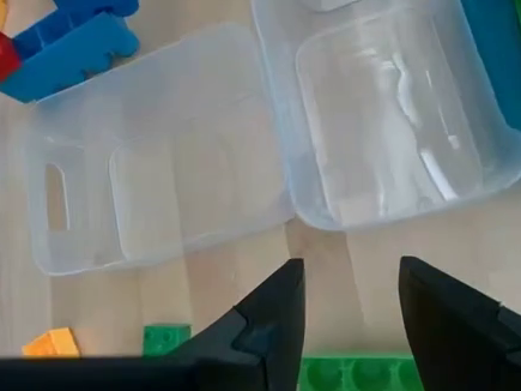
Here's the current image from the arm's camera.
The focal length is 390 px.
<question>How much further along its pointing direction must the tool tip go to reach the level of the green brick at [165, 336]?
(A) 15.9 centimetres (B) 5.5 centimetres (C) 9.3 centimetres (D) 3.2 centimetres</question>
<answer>(A)</answer>
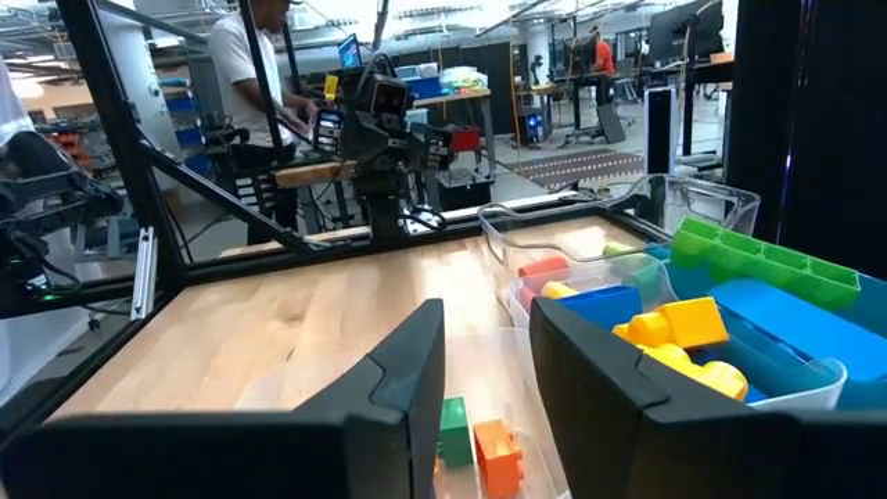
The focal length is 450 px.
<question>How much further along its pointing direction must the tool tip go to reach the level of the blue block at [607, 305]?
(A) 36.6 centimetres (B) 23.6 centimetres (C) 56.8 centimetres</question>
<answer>(B)</answer>
